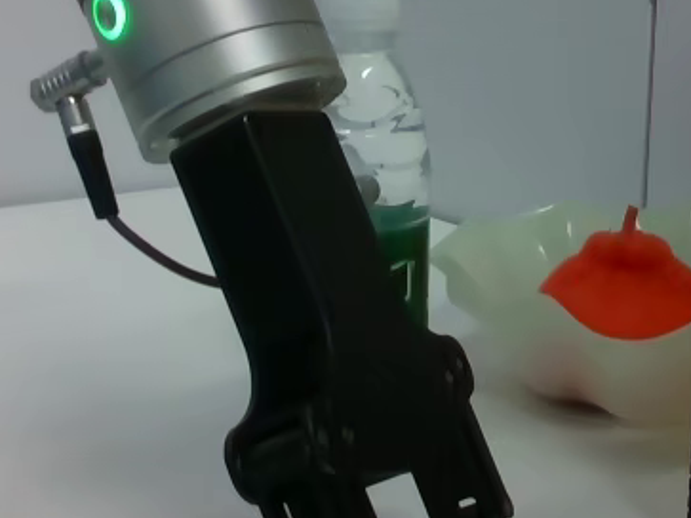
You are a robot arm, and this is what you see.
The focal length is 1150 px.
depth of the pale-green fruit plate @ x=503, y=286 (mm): 571
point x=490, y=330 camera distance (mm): 487
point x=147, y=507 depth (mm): 421
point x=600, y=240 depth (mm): 500
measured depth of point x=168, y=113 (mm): 272
